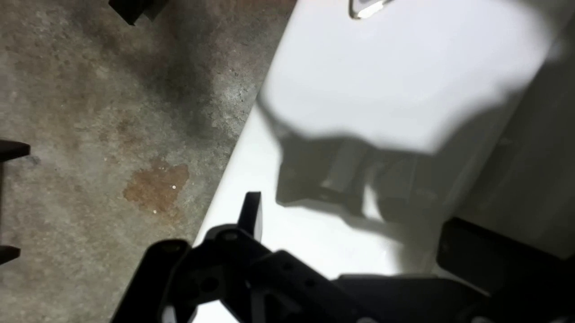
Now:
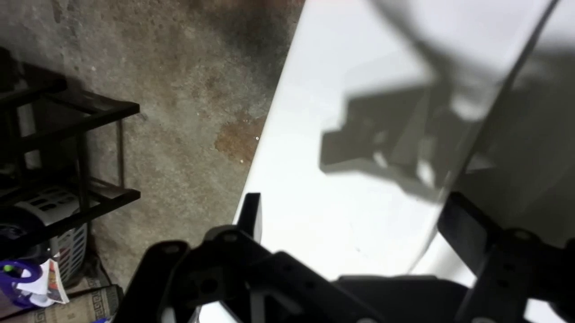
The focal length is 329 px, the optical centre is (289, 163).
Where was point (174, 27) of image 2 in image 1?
[83, 65]
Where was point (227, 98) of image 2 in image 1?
[142, 144]
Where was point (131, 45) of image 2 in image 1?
[27, 80]
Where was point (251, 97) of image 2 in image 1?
[169, 143]
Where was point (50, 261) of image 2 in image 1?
out of view
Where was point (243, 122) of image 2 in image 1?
[159, 169]
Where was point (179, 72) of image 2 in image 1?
[86, 113]
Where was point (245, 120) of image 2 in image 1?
[162, 167]
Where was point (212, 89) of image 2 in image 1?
[125, 133]
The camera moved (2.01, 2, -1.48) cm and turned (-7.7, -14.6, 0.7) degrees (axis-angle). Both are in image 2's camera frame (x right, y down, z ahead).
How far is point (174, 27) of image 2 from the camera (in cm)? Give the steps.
Match in image 1: (83, 65)
Lens distortion: small
Without the rotation = (83, 65) rotated by (7.7, 14.6, -0.7) degrees = (178, 31)
Shift in x = 178 - 174 = 4 px, too small to triangulate
Depth by eye ~ 113.5 cm
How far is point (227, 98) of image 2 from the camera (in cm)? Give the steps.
Match in image 1: (142, 144)
Lens distortion: small
Without the rotation = (142, 144) rotated by (7.7, 14.6, -0.7) degrees = (232, 103)
Shift in x = 232 - 227 = 5 px, too small to triangulate
Depth by eye ~ 117.4 cm
